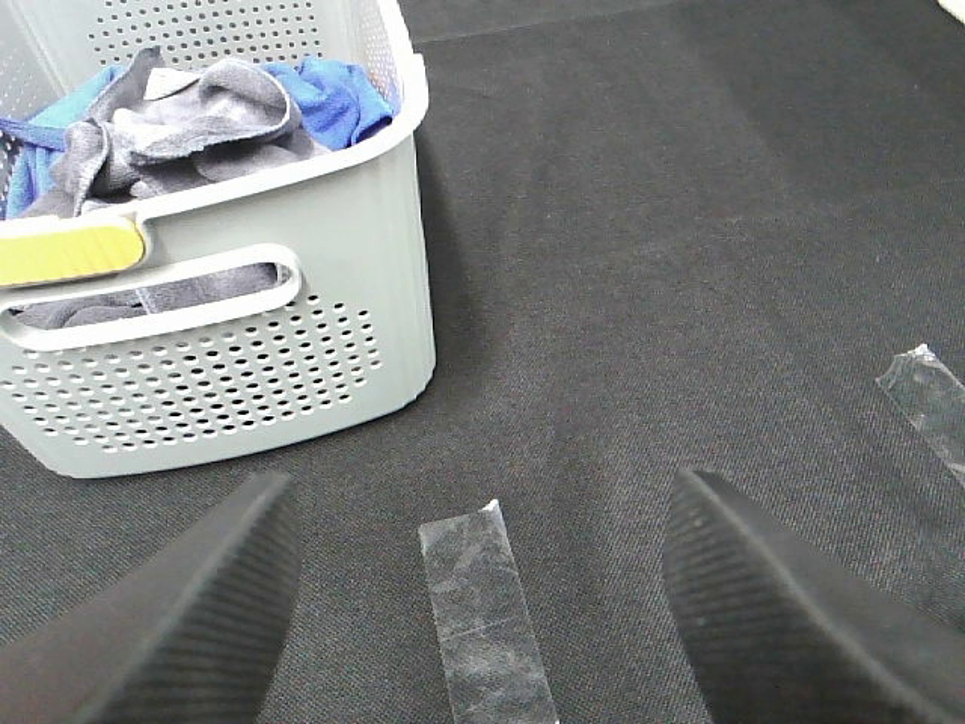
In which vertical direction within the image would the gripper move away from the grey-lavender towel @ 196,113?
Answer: Down.
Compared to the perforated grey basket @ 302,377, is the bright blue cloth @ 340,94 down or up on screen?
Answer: Up.
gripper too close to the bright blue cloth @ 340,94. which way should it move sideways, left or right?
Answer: Right.
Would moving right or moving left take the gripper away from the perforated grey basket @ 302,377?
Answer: Right.
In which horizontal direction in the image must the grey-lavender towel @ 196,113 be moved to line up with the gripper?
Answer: Right.
